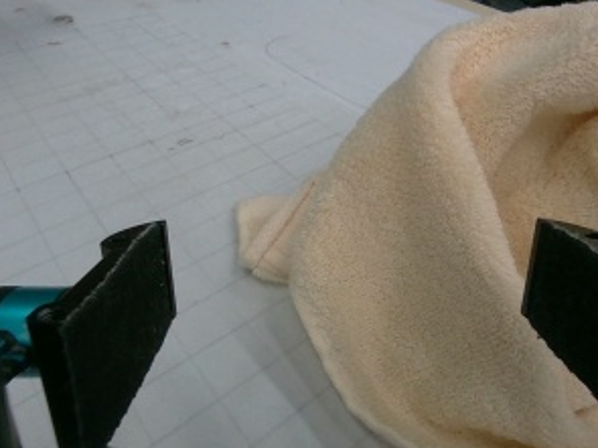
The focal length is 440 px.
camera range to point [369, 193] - 15 cm
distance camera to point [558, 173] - 15 cm
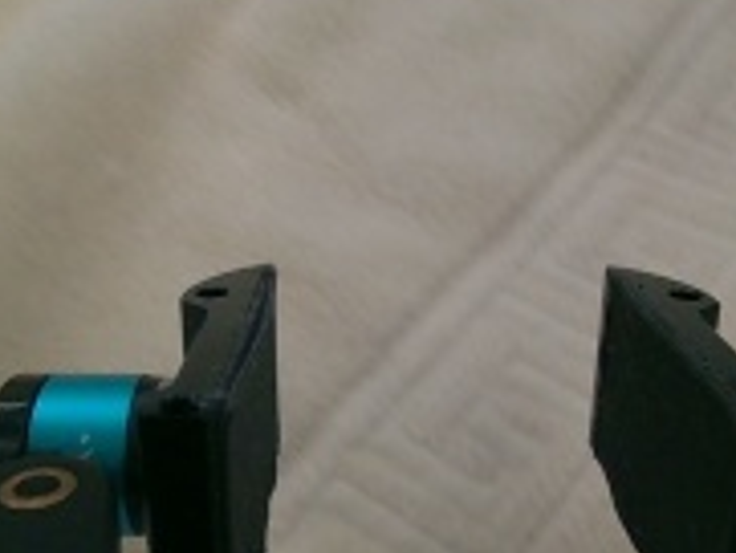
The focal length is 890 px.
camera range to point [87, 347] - 17 cm
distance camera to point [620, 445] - 10 cm
